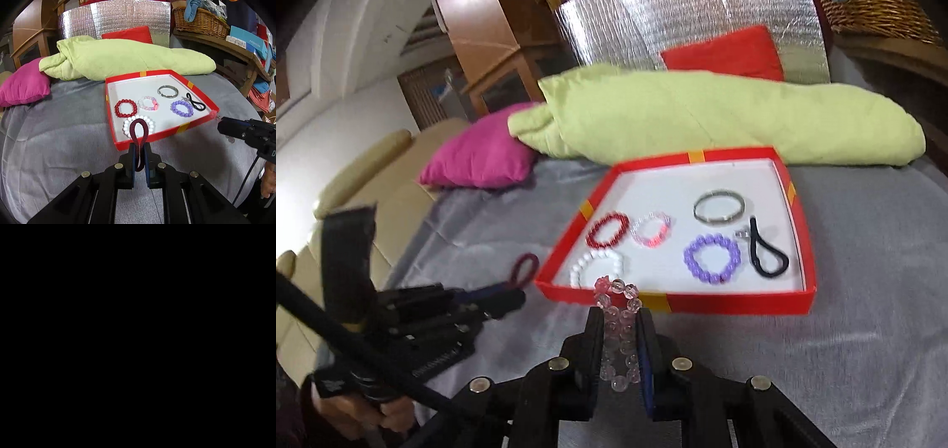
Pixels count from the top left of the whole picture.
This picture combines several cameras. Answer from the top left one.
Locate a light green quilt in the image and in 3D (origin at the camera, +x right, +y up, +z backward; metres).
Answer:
(124, 58), at (-0.050, 0.219, -0.344)

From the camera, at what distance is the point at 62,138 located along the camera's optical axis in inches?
8.24

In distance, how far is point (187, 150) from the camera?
0.600ft

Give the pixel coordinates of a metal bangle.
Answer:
[167, 92]

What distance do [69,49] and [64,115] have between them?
0.889ft

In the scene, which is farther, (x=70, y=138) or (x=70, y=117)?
(x=70, y=117)

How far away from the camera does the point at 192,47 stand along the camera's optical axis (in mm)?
848

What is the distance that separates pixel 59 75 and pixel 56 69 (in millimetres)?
31

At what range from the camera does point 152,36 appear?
752mm

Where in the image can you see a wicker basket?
(200, 22)

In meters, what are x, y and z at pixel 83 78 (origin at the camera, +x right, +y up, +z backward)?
(-0.231, 0.169, -0.386)

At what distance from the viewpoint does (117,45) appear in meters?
0.327

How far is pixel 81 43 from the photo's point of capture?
332 millimetres

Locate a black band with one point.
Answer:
[197, 104]

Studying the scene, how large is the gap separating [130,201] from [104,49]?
441 millimetres

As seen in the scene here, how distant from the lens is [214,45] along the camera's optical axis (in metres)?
0.428

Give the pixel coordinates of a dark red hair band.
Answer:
[138,127]

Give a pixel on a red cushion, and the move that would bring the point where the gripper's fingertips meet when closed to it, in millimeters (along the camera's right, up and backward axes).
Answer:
[127, 35], offset (-82, 719, -545)

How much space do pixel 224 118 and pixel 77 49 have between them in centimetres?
49.0

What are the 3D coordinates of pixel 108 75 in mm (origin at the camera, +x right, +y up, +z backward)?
(-110, 162, -365)

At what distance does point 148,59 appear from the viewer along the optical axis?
365mm

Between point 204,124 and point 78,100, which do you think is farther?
point 78,100

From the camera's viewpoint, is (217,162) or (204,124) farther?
(204,124)
